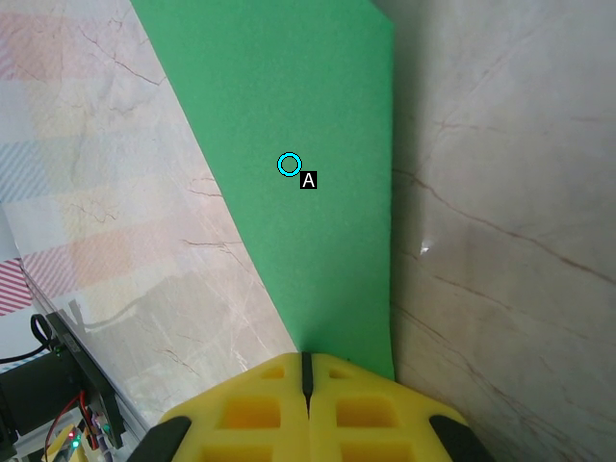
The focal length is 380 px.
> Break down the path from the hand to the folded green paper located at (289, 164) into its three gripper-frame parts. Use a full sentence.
The move that takes the tool tip to the folded green paper located at (289, 164), in its own frame, is 0.2 inches left, 2.0 inches up and 0.2 inches forward.
